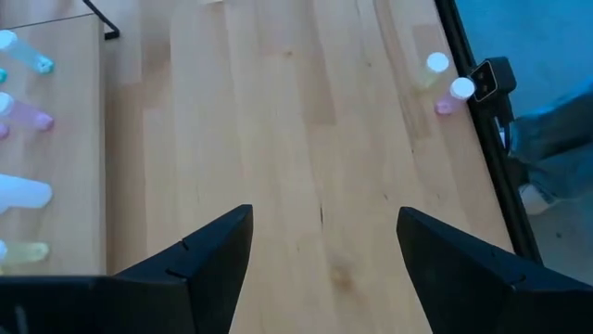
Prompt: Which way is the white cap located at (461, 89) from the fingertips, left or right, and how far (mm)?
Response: right 189 mm

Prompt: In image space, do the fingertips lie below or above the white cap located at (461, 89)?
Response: below

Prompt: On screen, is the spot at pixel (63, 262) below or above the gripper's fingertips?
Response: below

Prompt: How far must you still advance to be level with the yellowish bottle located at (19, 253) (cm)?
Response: about 18.4 cm

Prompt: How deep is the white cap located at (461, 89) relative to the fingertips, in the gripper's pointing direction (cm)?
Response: about 28.3 cm

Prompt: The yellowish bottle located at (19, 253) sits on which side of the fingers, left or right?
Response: left

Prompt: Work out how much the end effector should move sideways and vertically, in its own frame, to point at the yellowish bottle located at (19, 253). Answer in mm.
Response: left 326 mm / down 148 mm

